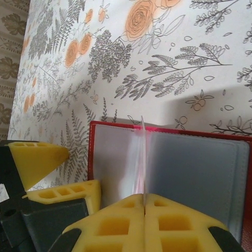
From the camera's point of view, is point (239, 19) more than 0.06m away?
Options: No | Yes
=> Yes
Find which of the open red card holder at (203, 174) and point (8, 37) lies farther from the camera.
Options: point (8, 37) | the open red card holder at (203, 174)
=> point (8, 37)
